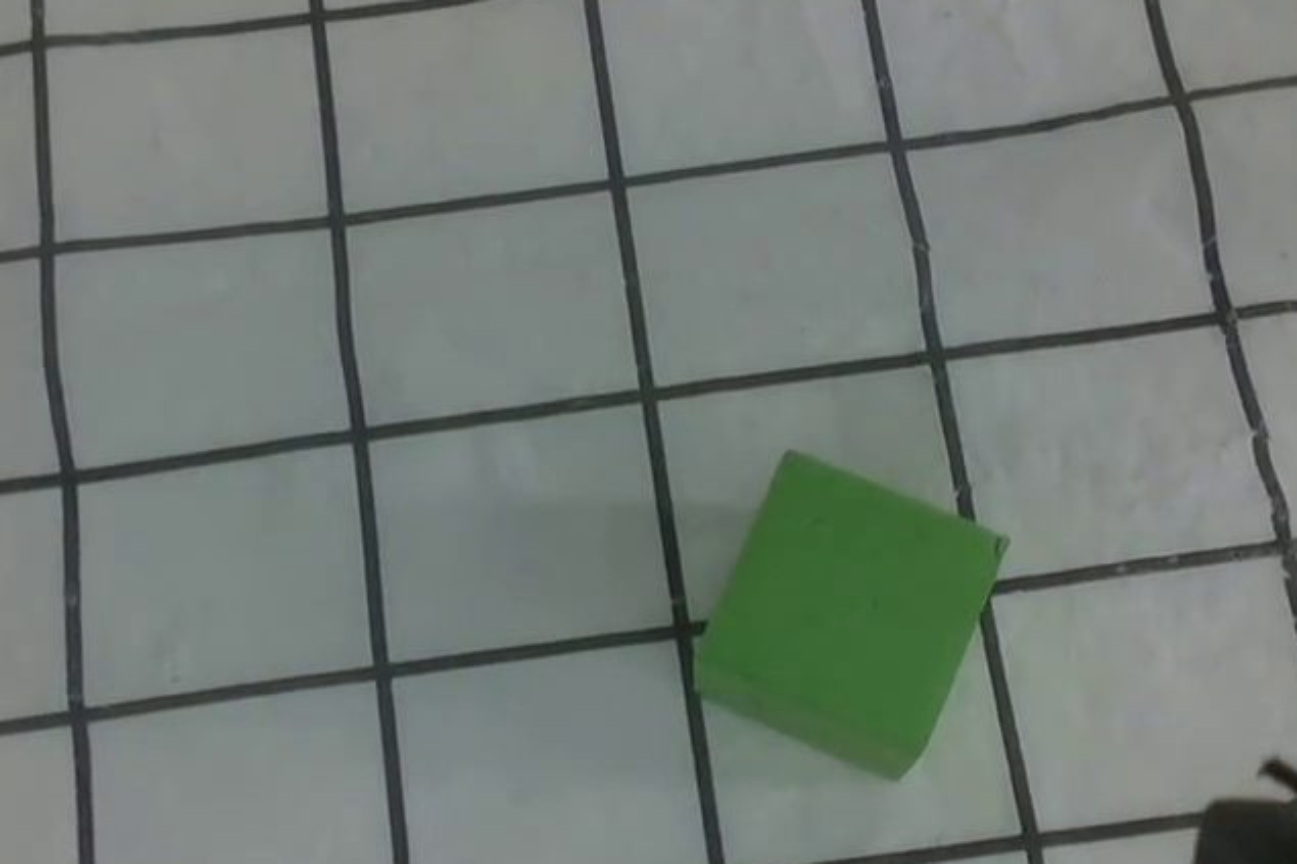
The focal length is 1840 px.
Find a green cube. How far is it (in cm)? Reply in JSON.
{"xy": [862, 574], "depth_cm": 26.0}
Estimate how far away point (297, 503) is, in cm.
30.0
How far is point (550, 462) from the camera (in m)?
0.30
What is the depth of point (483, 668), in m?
0.29
